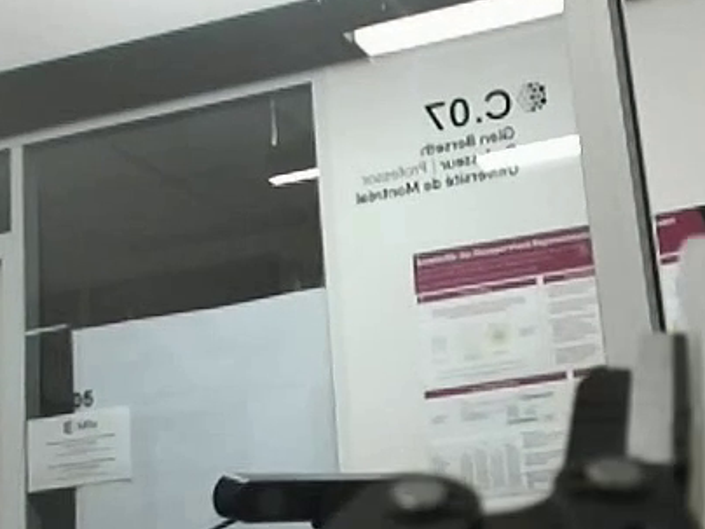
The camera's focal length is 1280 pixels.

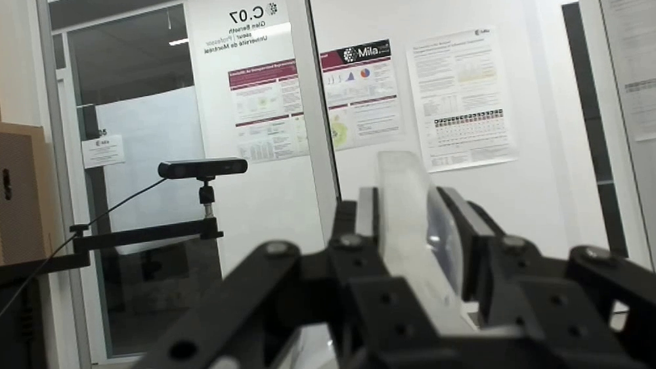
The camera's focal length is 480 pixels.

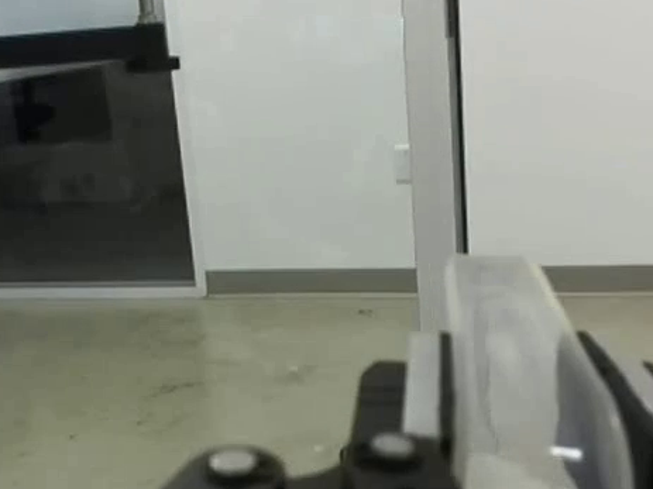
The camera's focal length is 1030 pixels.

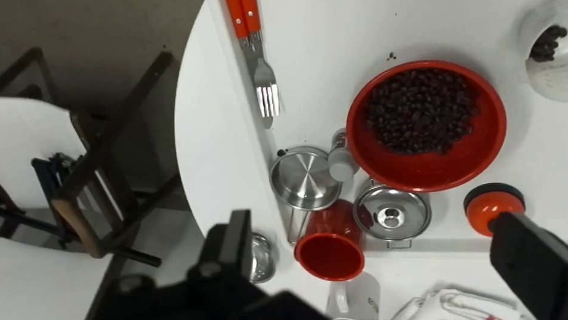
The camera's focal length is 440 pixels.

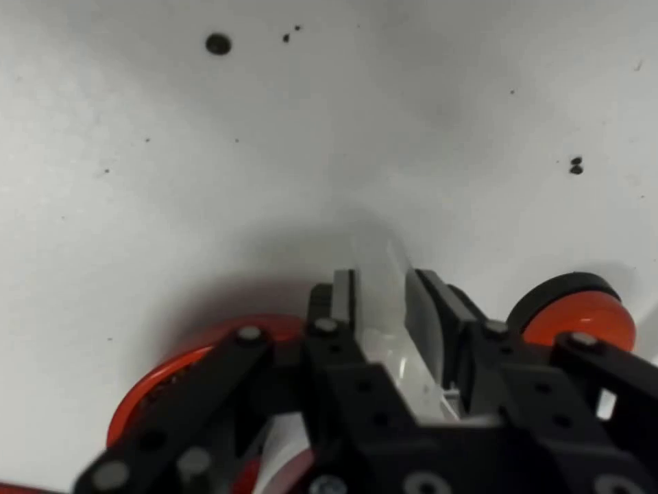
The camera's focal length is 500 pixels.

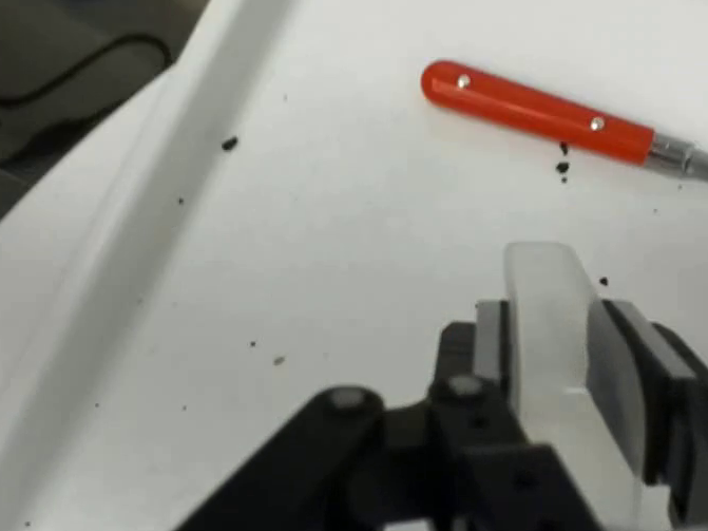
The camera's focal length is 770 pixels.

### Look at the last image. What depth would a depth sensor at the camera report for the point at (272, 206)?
Close to 1.0 ft.

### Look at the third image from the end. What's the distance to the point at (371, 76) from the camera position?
It's about 1.7 ft away.

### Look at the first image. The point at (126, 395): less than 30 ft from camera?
Yes

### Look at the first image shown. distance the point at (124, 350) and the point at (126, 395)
Around 0.4 ft.

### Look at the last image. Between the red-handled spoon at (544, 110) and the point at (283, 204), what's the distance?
I'd say 0.3 ft.

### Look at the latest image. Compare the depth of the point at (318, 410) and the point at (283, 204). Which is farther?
The point at (283, 204), I'd say.

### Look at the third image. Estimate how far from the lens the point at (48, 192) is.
I'd say 11.4 ft.

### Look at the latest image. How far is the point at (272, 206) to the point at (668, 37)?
About 0.5 ft, straight-line.

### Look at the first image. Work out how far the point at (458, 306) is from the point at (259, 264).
Somewhere around 1.8 ft.

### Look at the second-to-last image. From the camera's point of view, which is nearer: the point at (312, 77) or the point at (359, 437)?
The point at (359, 437) is in front.

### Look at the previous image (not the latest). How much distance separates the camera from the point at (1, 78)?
About 0.6 ft.

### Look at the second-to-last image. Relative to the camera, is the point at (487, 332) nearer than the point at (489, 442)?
No

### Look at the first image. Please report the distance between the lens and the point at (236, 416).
Approximately 11.0 ft.

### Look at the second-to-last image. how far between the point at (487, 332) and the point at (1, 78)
Around 0.7 ft.

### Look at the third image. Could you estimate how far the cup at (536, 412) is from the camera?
Somewhere near 0.5 ft.

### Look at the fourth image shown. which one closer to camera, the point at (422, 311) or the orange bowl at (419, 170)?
I'd say the orange bowl at (419, 170).

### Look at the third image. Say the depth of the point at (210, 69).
Close to 10.2 ft.

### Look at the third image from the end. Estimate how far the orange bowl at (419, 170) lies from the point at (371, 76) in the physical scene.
About 0.4 ft apart.

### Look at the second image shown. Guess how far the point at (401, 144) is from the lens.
Looks like 9.6 ft.

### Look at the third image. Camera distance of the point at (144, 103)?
That's 10.7 ft.

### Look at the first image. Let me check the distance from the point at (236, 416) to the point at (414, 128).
Approximately 2.8 ft.

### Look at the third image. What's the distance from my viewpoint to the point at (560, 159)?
Looks like 10.2 ft.

